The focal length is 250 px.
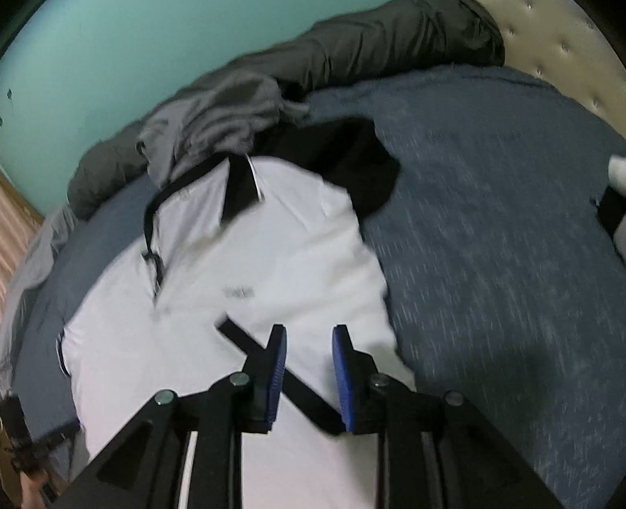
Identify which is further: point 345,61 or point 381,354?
point 345,61

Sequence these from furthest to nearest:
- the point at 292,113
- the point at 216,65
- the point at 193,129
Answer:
the point at 216,65 > the point at 292,113 > the point at 193,129

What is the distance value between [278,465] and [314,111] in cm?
58.9

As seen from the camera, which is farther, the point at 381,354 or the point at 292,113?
the point at 292,113

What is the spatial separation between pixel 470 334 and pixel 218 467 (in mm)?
161

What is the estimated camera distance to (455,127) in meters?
0.294

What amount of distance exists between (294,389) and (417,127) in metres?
0.375

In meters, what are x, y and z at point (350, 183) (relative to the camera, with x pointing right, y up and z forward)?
(0.037, 0.071, 0.239)

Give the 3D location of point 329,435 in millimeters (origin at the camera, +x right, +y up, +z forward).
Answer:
(11, -110, 123)

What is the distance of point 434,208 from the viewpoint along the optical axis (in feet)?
0.707

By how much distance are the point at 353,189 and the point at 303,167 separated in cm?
6.2

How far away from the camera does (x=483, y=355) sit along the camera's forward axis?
12.4 cm

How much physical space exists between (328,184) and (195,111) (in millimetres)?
331

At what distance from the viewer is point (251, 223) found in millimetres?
262

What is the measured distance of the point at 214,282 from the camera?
24.0 cm

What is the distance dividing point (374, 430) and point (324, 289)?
5.21 inches

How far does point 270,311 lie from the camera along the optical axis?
198 mm

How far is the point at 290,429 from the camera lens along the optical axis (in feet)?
0.437

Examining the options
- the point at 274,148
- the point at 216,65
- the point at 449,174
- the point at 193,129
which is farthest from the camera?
the point at 216,65

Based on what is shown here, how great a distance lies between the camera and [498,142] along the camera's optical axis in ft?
0.794

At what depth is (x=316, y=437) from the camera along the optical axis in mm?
125

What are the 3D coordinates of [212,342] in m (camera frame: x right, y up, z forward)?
(-0.088, -0.076, 0.198)
